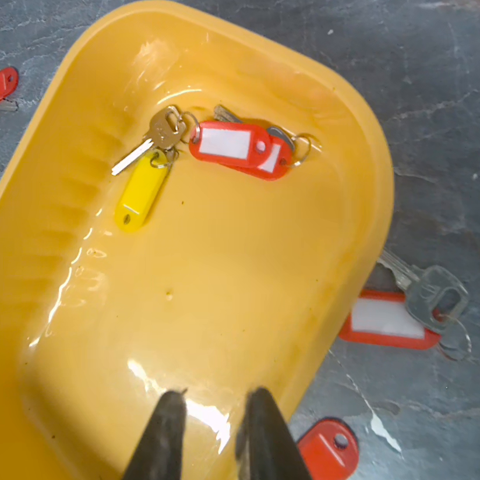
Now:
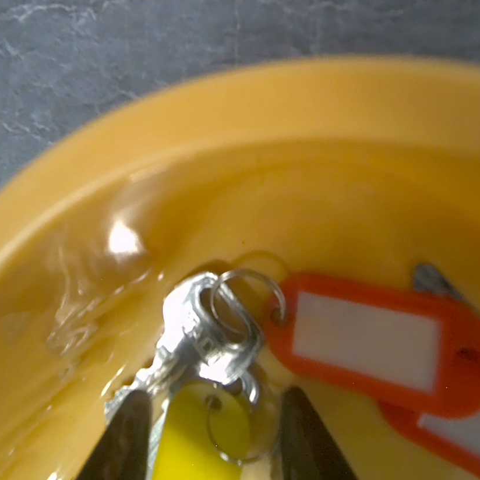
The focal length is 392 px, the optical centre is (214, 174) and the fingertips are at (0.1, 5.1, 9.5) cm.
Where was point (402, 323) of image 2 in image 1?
[238, 134]
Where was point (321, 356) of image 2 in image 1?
[208, 151]
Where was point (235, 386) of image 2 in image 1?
[166, 151]
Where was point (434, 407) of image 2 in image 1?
[246, 163]
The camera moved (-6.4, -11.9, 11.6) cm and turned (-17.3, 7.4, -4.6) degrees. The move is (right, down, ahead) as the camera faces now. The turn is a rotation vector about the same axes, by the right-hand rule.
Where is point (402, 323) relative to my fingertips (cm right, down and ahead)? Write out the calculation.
Same point in image 1: (238, 134)
Lens distortion: small
With the camera's turn undone = (238, 134) rotated by (17.3, -7.4, 4.6) degrees = (195, 7)
Shift in y = 7 - 323 = -316 px
Pixels from centre = 7 - 174 = -167 px
Depth = (focal length * move down - pixels from centre * move ahead) / shift = (392 * (-11.9) - (-167) * 11.6) / (-316) = (-4664.8 - (-1937.2)) / (-316) = -2727.6 / (-316) = 8.6 cm
Right of the camera: about 4.1 cm
Down from the camera: about 3.1 cm
Offset = (right, down, depth) - fingertips = (4.1, 3.1, 8.6) - (0.1, 5.1, 9.5) = (4.0, -2.0, -0.9) cm
Between the fingers? no
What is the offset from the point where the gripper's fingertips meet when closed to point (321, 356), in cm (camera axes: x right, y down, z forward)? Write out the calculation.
Same point in image 1: (208, 151)
Lens distortion: small
With the camera's turn undone = (208, 151) rotated by (17.3, -7.4, 4.6) degrees = (162, 23)
Shift in y = 23 - 356 = -333 px
Pixels from centre = 23 - 174 = -151 px
Depth = (focal length * move down - pixels from centre * move ahead) / shift = (392 * (-11.9) - (-151) * 11.6) / (-333) = (-4664.8 - (-1751.6)) / (-333) = -2913.2 / (-333) = 8.7 cm
Right of the camera: about 2.4 cm
Down from the camera: about 3.8 cm
Offset = (right, down, depth) - fingertips = (2.4, 3.8, 8.7) - (0.1, 5.1, 9.5) = (2.3, -1.3, -0.8) cm
Between the fingers? maybe
